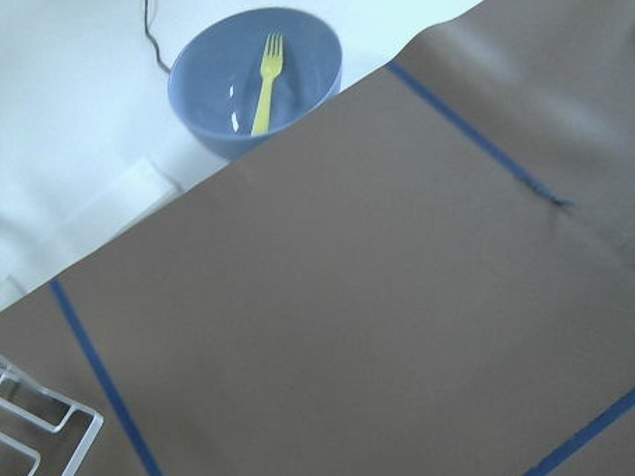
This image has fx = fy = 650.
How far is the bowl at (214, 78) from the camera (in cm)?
72.4
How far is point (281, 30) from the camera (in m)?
0.755
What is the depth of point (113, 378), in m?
0.555
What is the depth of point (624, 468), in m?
0.454
